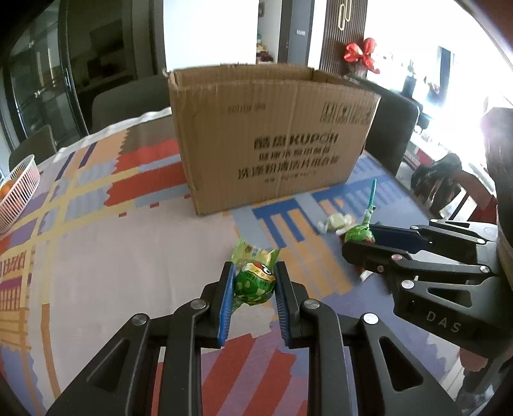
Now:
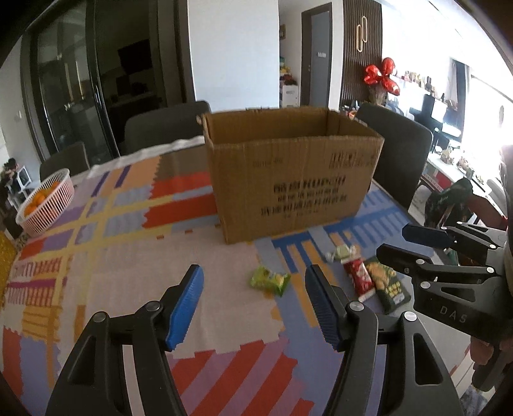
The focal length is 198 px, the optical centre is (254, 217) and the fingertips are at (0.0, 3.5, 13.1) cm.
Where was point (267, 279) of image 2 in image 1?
[250, 257]
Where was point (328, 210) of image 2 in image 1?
[317, 173]
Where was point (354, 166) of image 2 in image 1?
[348, 123]
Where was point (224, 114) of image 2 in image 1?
[194, 69]
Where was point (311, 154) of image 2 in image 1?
[300, 101]
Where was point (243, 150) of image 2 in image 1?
[216, 91]
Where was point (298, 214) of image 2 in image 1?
[283, 178]
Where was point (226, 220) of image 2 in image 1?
[195, 185]
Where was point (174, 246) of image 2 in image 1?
[138, 223]
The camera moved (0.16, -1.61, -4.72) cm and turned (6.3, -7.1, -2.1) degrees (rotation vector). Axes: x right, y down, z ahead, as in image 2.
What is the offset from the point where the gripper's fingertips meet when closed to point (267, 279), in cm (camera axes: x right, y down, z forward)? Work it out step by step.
Same point in image 1: (250, 257)
Lens distortion: small
Without the rotation = (250, 257) rotated by (-6.3, 7.1, 2.1) degrees = (273, 281)
Disparity in x = 273 - 267 = 6 px, too small to triangulate
Depth by eye: about 22.8 cm
Right of the camera: about 1.6 cm
Down from the camera: about 7.4 cm
Offset = (right, down, depth) - fingertips = (1.6, 7.4, 22.8) - (0.0, 3.5, 13.1) = (1.6, 3.9, 9.7) cm
Between the fingers? no
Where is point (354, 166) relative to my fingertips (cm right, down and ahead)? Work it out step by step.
Same point in image 1: (348, 123)
Lens distortion: too large to triangulate
Depth by eye: about 23.1 cm
Right of the camera: about 13.3 cm
Down from the camera: about -6.7 cm
Offset = (right, down, depth) - fingertips = (13.3, -6.7, 23.1) - (0.0, 3.5, 13.1) = (13.3, -10.2, 10.0) cm
Between the fingers? no
